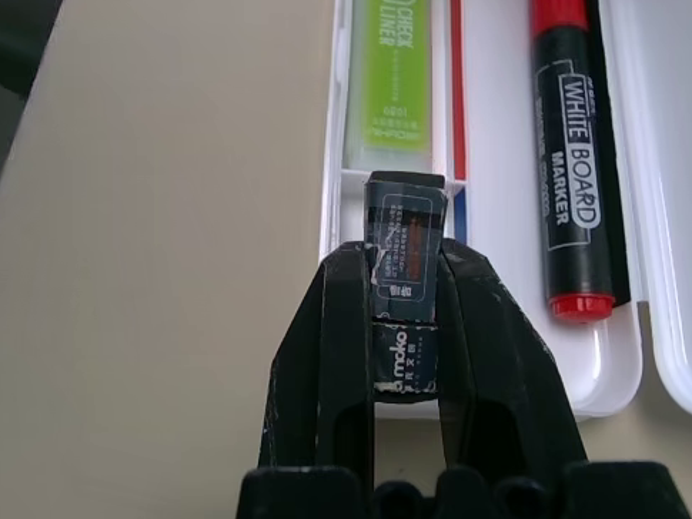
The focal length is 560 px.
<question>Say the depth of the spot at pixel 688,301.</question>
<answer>Approx. 14.7 centimeters</answer>
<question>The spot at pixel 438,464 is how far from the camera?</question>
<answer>Approx. 15.2 centimeters</answer>
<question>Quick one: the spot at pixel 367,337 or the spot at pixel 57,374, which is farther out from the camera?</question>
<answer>The spot at pixel 57,374</answer>
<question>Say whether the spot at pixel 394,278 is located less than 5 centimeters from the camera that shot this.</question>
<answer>No</answer>
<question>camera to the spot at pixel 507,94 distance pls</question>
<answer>Approx. 17.8 centimeters</answer>
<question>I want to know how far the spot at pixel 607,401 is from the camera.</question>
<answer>Approx. 15.2 centimeters</answer>
